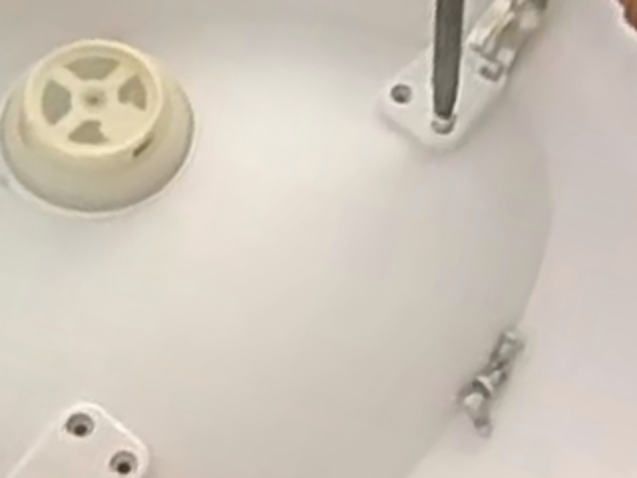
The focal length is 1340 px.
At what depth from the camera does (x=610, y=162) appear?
32.8 cm

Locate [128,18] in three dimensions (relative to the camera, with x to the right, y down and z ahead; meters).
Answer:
(-0.048, -0.056, 0.341)

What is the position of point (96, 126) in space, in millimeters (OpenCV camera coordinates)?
(-51, -26, 312)

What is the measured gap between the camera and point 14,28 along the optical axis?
33.1cm

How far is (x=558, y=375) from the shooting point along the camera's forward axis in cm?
31.4

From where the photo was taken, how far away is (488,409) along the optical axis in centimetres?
31.4

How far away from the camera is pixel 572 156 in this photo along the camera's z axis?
334mm

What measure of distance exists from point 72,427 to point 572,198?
13.3cm

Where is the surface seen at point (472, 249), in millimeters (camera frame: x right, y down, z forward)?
(38, 3, 327)

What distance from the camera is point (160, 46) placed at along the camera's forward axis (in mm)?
341

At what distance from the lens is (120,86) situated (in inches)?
12.46

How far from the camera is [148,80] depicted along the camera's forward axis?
31.8cm

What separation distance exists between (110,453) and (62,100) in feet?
0.274

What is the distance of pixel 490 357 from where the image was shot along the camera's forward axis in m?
0.320
